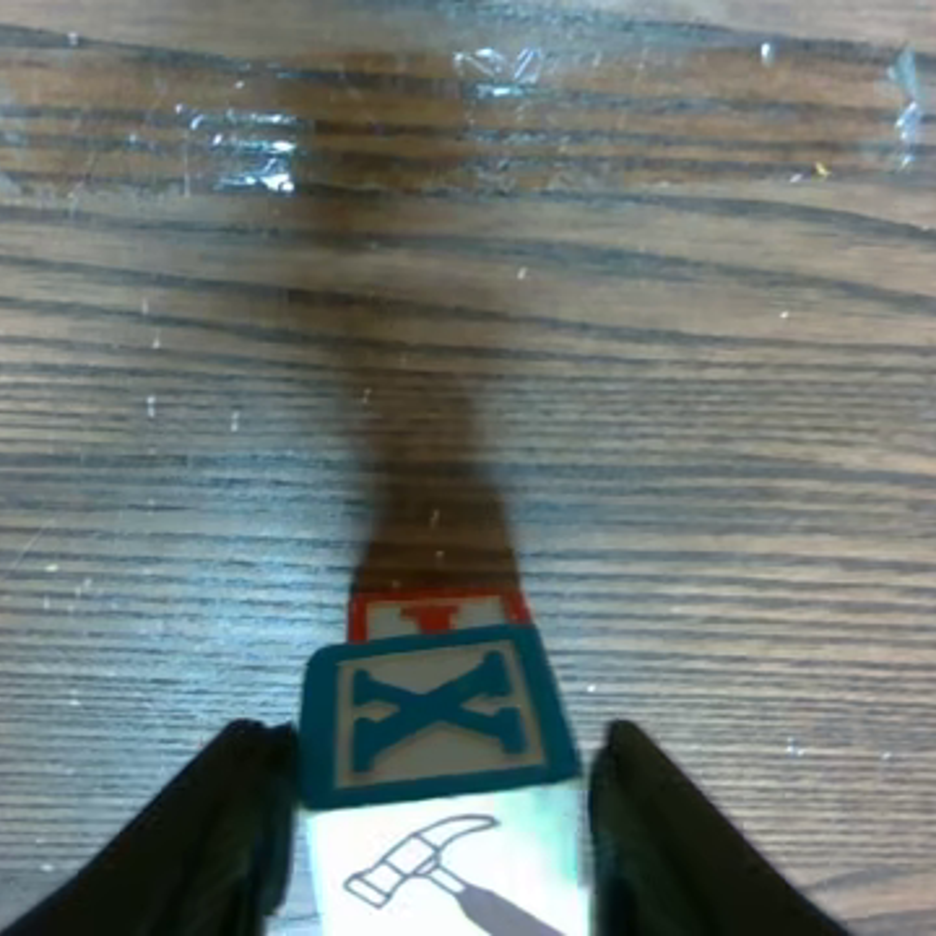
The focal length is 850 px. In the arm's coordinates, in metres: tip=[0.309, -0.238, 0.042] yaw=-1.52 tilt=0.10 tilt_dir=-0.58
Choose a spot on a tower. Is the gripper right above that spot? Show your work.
Tower: at (438, 716)
Going straight down, the gripper lands at: (404, 769)
Gap right in the image ≈ 0.004 m
Gap up in the image ≈ 0.005 m
Image right, in the arm's axes = (cos(yaw), sin(yaw)) = (cos(-1.52), sin(-1.52)) = (0.051, -0.999)
Image up, in the arm's axes = (-sin(yaw), cos(yaw)) = (0.999, 0.051)
Move = gap right * image right + gap up * image up = 0.004 * (0.051, -0.999) + 0.005 * (0.999, 0.051) = (0.005, -0.004) m
Goal = tip + move = (0.309, -0.238) + (0.005, -0.004) = (0.314, -0.242) m
Length of the move = sqrt(0.005^2 + (-0.004)^2) = 0.006 m
Lined up (within 0.02 m)? 0.006 < 0.02, so yes
